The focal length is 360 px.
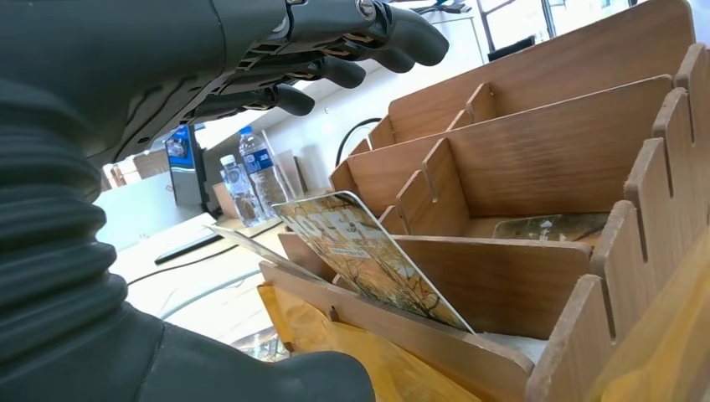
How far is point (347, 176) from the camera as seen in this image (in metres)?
0.26

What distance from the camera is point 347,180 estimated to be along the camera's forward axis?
0.26 metres
